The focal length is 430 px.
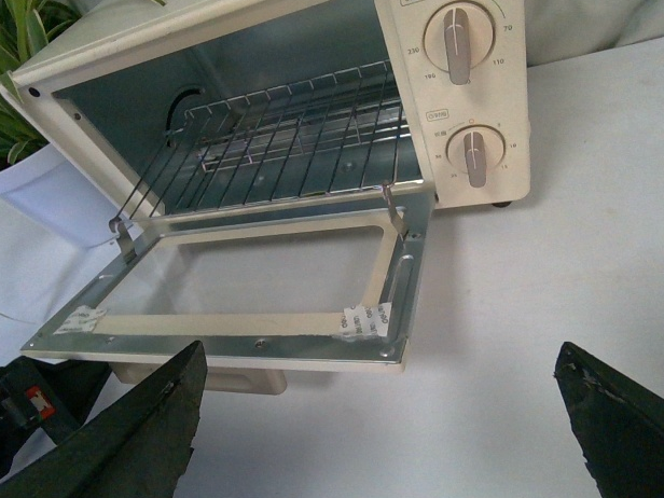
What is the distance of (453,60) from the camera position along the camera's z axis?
21.6cm

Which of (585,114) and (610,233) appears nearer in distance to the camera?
(610,233)

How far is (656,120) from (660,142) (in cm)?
2.8

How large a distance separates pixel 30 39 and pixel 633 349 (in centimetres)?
48.9

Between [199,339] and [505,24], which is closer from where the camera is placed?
[505,24]

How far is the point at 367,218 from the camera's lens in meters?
0.321

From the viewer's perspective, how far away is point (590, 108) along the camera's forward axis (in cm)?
37.5

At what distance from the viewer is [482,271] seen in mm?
309

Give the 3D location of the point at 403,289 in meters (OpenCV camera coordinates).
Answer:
(0.040, 0.023, 0.239)

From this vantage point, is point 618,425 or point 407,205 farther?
point 407,205

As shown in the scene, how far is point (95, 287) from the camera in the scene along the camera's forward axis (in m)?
0.336

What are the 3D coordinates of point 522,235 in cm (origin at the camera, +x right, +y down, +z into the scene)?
(14.1, -1.0, 31.5)

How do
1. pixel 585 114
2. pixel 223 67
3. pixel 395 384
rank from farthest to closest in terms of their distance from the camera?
pixel 223 67 → pixel 585 114 → pixel 395 384

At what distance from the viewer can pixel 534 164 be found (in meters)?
0.356

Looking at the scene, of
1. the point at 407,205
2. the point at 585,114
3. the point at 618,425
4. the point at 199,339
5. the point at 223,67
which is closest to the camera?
the point at 618,425

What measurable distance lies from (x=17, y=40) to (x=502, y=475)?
19.56 inches

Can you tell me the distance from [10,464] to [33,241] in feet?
1.236

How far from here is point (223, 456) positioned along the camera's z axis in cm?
28.7

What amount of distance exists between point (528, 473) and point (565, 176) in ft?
0.744

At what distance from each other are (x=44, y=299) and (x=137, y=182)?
22.3 cm

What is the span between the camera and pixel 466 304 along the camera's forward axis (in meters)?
0.296

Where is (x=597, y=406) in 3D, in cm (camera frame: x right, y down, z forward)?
(5.3, 3.1, 8.3)

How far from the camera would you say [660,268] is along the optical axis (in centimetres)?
26.3
